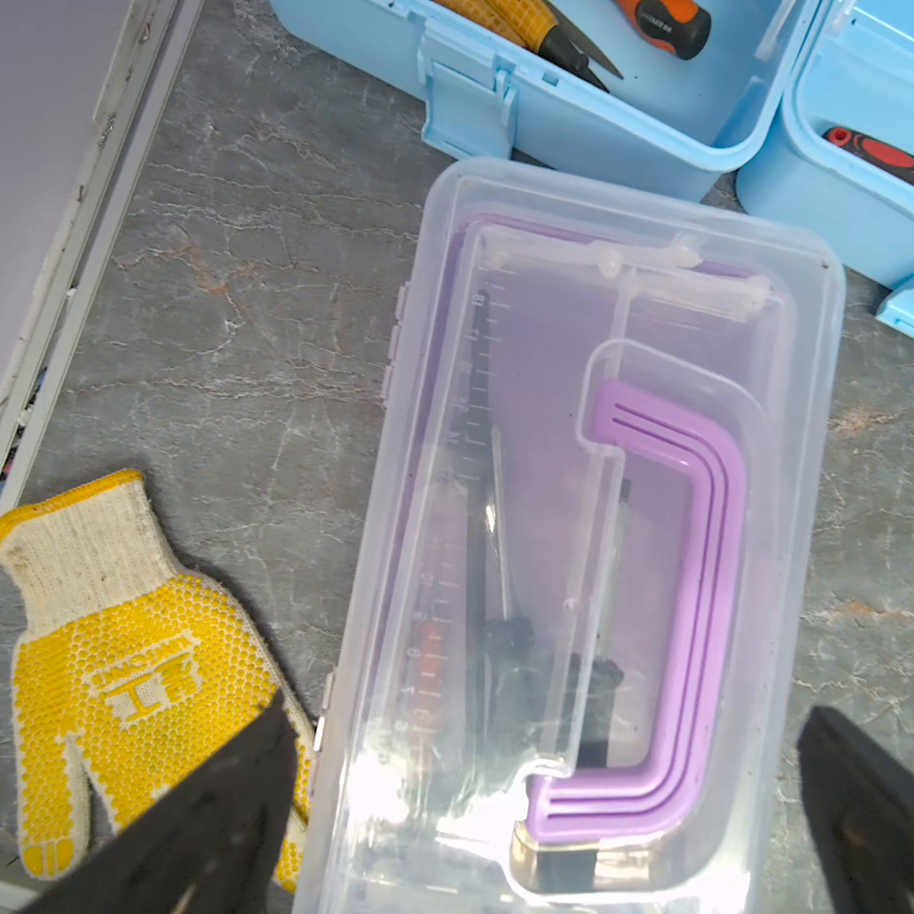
<question>How far left or right of the fingertips is the purple handle?</question>
<answer>right by 3.2 centimetres</answer>
<question>I want to know how far the purple handle is from the camera.</question>
<answer>15.6 centimetres</answer>
